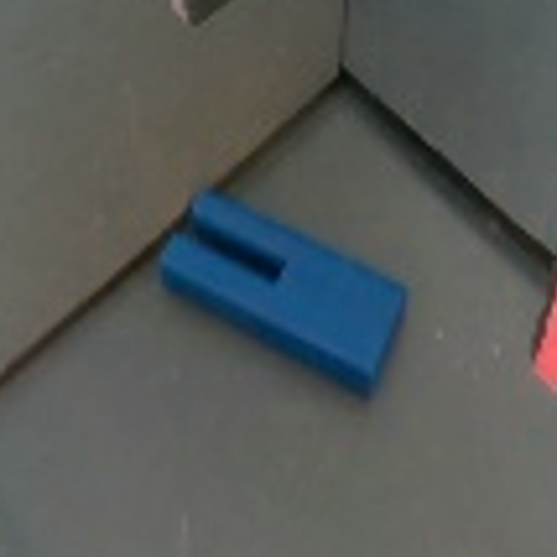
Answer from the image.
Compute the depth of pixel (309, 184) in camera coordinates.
approximately 38.8 centimeters
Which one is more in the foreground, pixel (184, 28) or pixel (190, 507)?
pixel (190, 507)
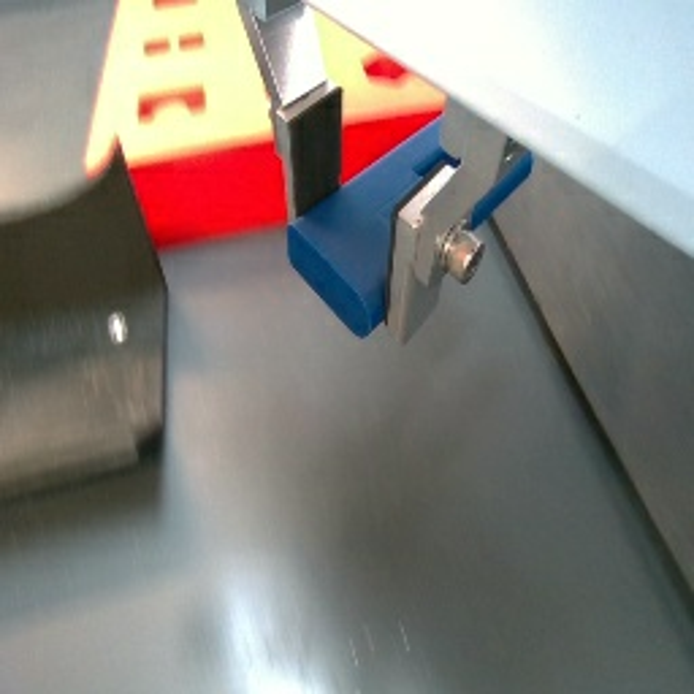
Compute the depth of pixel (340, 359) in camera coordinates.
approximately 22.8 centimeters
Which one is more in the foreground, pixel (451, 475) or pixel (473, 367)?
pixel (451, 475)
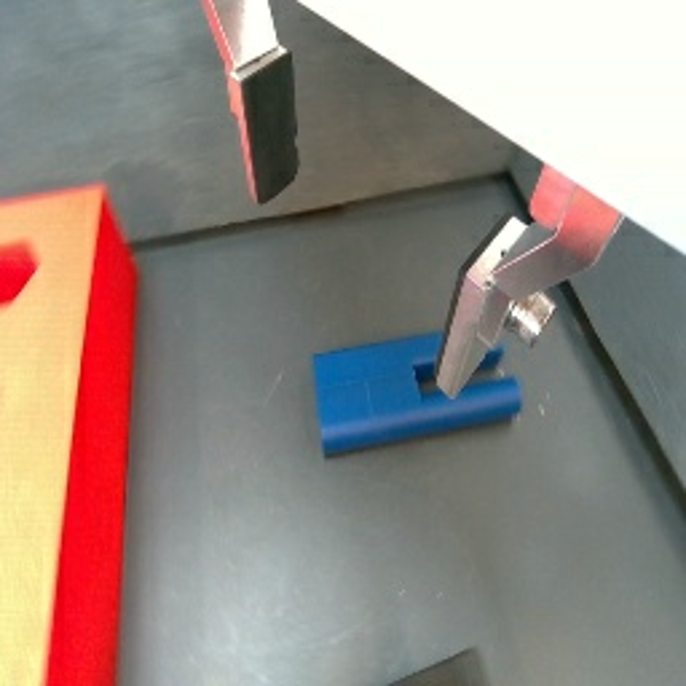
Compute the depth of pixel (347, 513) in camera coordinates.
approximately 19.4 centimeters
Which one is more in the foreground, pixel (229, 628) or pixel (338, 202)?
pixel (229, 628)
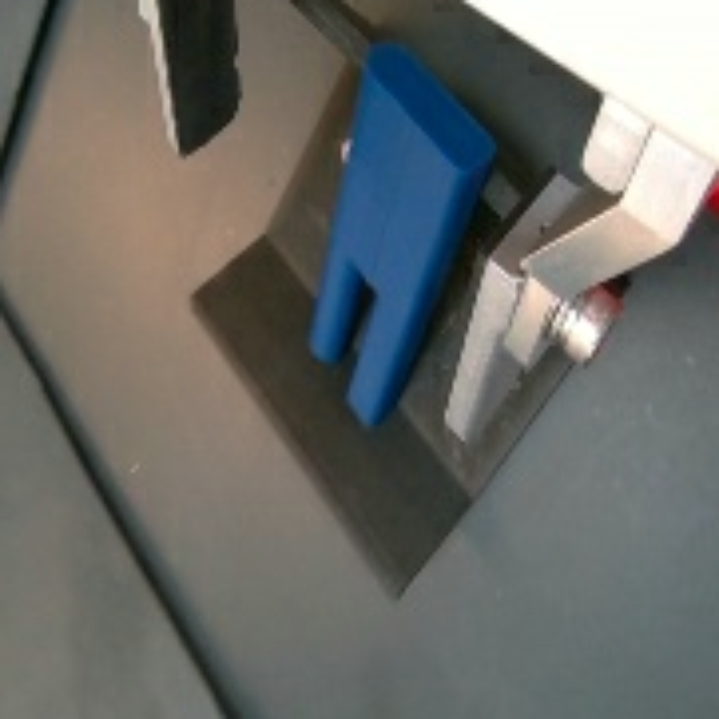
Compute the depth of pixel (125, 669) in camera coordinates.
approximately 29.3 centimeters
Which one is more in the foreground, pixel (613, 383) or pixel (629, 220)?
pixel (629, 220)
